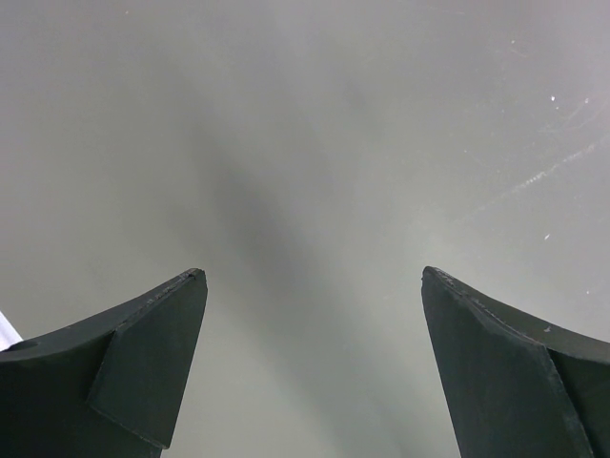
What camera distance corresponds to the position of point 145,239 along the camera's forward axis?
0.289 metres

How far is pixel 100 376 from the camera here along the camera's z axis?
7.7 centimetres

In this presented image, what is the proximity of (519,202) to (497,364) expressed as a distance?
8.03 inches

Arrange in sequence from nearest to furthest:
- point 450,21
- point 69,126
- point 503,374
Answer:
point 503,374
point 450,21
point 69,126

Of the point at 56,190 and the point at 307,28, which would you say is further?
the point at 56,190

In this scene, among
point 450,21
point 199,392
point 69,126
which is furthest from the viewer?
point 199,392

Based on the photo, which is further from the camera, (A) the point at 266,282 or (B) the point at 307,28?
(A) the point at 266,282

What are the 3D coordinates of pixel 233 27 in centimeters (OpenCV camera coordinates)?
(-5.2, -13.8, 25.2)

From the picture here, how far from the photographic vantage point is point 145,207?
0.931 ft

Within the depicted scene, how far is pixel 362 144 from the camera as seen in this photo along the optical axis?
0.259 meters

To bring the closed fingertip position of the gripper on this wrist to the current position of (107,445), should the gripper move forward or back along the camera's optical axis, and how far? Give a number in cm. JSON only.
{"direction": "back", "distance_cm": 6.8}

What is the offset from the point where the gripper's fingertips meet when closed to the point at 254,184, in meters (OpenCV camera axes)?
(-0.042, -0.052, 0.123)

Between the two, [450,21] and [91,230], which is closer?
[450,21]

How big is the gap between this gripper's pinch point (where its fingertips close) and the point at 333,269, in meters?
0.132

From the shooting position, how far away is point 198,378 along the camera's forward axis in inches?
12.22

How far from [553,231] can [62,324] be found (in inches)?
15.46

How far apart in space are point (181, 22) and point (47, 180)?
160 mm

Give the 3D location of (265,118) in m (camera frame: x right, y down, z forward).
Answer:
(-0.031, -0.078, 0.262)

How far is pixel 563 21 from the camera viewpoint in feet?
0.762

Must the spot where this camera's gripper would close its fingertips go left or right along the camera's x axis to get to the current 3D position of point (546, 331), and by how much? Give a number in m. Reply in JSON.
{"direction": "right", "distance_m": 0.052}

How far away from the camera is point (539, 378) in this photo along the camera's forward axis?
0.070m

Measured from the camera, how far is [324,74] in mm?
252

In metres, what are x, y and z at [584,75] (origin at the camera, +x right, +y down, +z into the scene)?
(0.177, -0.099, 0.237)

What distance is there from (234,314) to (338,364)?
9.2cm

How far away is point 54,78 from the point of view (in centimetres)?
27.0

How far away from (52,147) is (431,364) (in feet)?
1.101

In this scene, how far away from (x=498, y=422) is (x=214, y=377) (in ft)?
0.871
